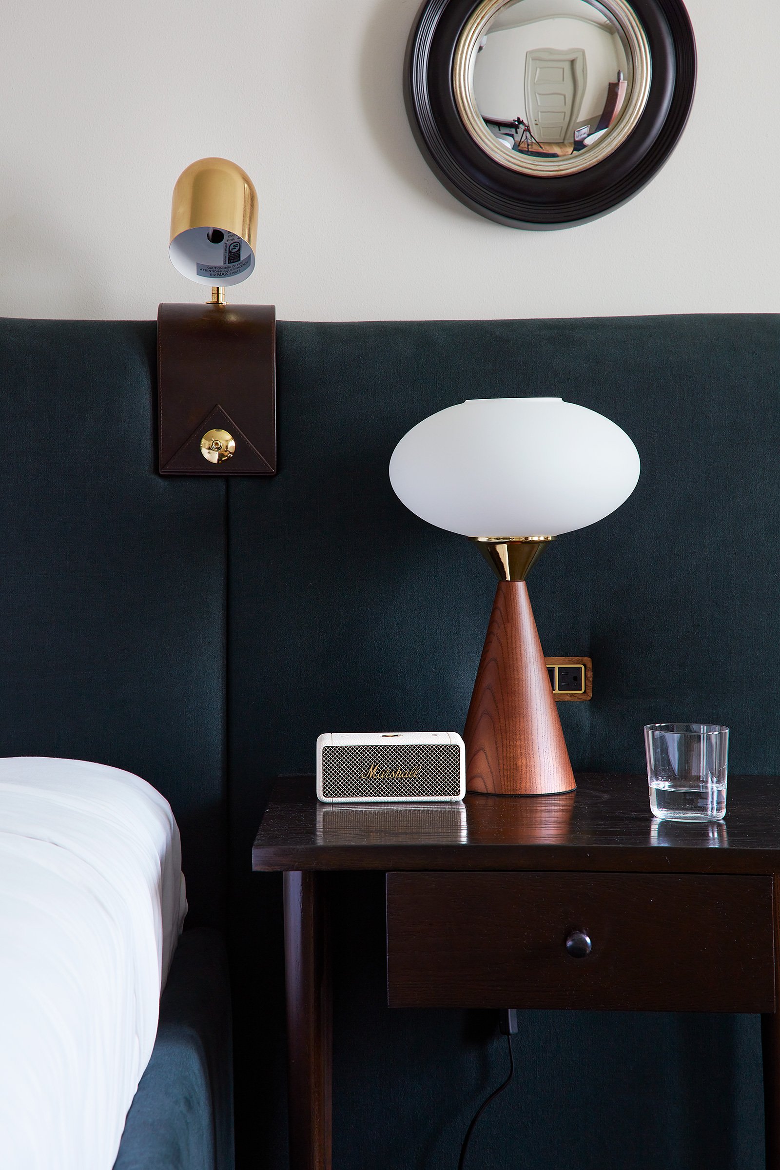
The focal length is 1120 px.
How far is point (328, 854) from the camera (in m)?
1.048
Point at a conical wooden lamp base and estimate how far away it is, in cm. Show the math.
Location: (515, 708)
Endpoints: (508, 582), (519, 794)
Size in the image = sqrt((519 - 508)^2 + (794 - 582)^2) = 212 px
Real size: about 23.5 cm
Depth = focal length * real size / size in the image = 1120 * 23.5 / 212 = 124.2 cm
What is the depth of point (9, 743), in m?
1.345
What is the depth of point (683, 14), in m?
1.465
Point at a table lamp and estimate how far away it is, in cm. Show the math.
Location: (530, 510)
Endpoints: (512, 398), (516, 794)
Size in the image = sqrt((516 - 512)^2 + (794 - 398)^2) = 396 px
Real size: about 42.7 cm
Depth = focal length * real size / size in the image = 1120 * 42.7 / 396 = 120.8 cm
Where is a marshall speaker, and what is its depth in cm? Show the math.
Location: (391, 767)
Endpoints: (317, 768), (464, 765)
Size in the image = sqrt((464 - 317)^2 + (768 - 765)^2) = 147 px
Real size: about 15.9 cm
Depth = focal length * real size / size in the image = 1120 * 15.9 / 147 = 121.1 cm
